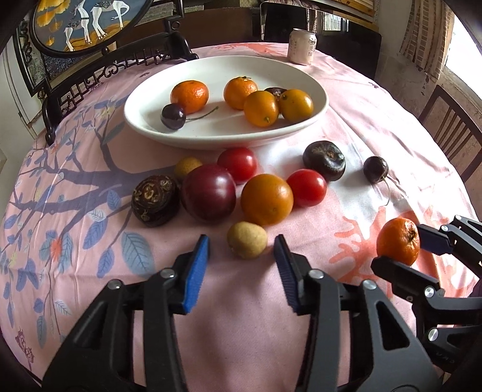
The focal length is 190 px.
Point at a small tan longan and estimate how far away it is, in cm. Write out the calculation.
Pixel: (247, 244)
Edge pixels: (227, 232), (265, 248)
Size in pixels = √((265 - 227)² + (248 - 232)²) = 41 px
Physical size ≈ 2.6 cm
Distance = focal length × physical size / size in pixels = 190 × 2.6 / 41 = 12.0 cm
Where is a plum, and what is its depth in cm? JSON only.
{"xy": [208, 193], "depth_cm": 11.6}
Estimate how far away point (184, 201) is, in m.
0.119
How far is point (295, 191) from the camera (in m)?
0.132
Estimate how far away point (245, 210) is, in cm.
12.3
